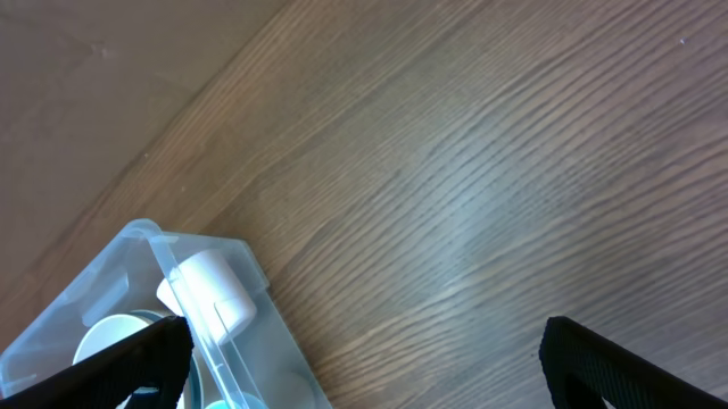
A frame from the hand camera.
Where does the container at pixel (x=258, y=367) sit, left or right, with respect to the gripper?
I'm going with left.
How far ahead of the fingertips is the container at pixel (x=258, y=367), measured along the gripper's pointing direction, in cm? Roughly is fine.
Around 19cm forward.
